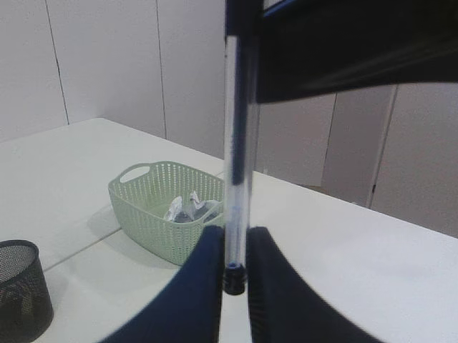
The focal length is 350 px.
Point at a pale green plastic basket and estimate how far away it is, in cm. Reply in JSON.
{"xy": [142, 199], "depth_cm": 68.7}
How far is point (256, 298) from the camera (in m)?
0.095
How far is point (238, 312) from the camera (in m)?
0.481
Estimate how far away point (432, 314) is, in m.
0.483
